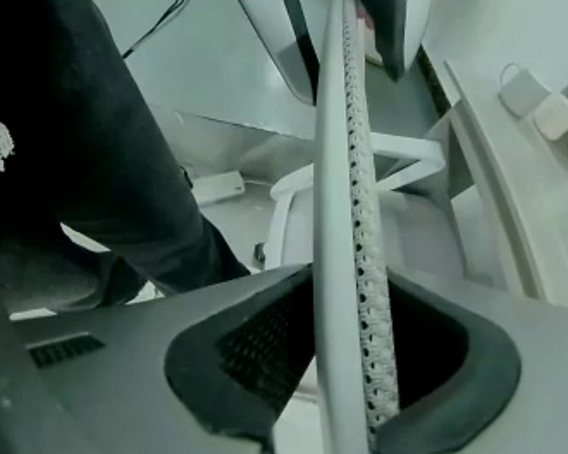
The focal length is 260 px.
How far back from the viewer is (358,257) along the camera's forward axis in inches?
3.27

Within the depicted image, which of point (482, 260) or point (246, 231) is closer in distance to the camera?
point (482, 260)

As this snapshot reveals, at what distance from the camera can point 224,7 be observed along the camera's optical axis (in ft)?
2.856

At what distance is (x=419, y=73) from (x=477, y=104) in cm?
96.9

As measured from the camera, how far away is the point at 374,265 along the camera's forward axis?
81mm

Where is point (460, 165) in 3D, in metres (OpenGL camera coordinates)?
(0.497, 0.149, -0.613)

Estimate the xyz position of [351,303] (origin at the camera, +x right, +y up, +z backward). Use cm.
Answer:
(1.9, -2.3, -7.8)

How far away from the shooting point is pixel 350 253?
84 mm

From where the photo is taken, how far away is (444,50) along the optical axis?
0.875 metres

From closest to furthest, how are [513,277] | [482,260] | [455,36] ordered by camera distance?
[513,277]
[482,260]
[455,36]

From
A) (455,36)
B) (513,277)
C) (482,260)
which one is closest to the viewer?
(513,277)

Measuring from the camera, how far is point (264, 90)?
775 mm

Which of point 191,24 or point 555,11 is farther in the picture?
point 191,24

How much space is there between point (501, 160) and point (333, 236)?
1.291ft

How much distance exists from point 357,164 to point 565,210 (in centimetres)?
50.1

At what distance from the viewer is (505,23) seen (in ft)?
1.719

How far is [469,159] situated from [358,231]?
1.486 ft

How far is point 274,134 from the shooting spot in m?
0.747

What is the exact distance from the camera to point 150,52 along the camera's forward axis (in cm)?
73.7

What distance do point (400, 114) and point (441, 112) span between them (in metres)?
0.239

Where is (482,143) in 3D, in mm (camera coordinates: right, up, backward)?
(316, 117, -321)

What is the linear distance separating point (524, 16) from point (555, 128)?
1.873ft
